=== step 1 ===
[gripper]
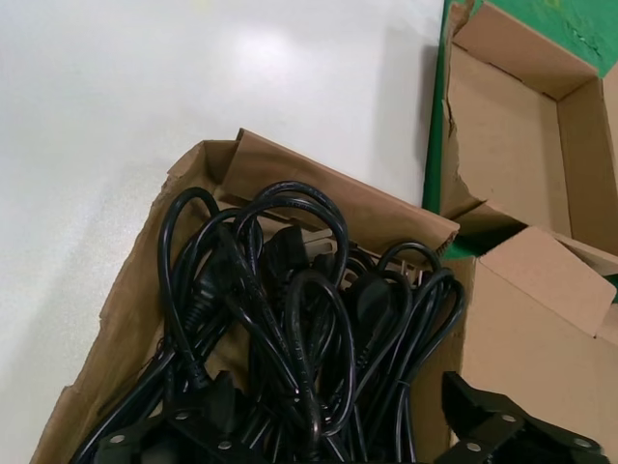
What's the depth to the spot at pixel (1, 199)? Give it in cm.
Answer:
23.6 centimeters.
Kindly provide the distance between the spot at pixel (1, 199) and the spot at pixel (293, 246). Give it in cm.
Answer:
18.7 centimeters.
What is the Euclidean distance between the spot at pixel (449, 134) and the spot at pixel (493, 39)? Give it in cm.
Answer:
17.4 centimeters.
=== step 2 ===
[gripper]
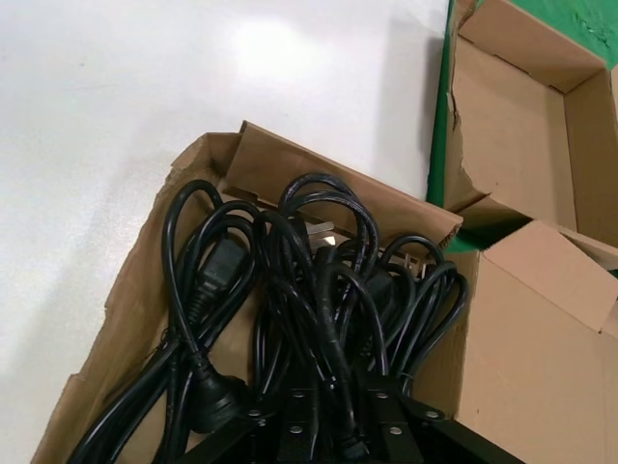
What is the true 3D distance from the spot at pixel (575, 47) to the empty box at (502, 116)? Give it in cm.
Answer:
11.3 centimeters.
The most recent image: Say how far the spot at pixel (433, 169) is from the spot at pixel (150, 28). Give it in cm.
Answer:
27.6 centimeters.
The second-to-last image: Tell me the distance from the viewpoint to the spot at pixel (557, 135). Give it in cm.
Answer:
45.2 centimeters.
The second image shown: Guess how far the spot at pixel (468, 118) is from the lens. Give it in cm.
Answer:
39.2 centimeters.
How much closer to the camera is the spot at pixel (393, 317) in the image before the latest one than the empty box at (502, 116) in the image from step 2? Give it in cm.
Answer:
17.2 centimeters.
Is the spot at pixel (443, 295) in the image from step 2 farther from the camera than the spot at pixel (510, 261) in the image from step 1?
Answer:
Nope.
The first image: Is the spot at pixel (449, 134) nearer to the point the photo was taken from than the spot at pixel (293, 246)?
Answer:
Nope.
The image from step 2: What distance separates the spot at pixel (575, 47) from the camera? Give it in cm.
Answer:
41.5 centimeters.
